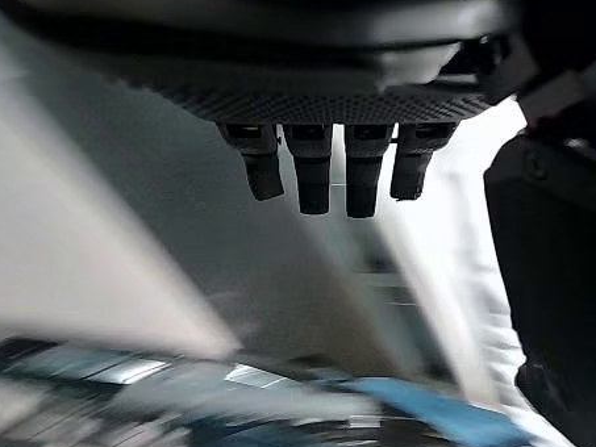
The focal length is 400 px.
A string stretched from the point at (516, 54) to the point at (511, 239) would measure 1 inch.
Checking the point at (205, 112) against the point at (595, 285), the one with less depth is the point at (595, 285).
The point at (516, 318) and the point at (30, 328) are 9 inches apart.
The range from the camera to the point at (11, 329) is 9 inches.
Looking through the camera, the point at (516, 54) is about 2 inches away.
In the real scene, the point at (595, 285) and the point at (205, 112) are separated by 3 inches, point to point.
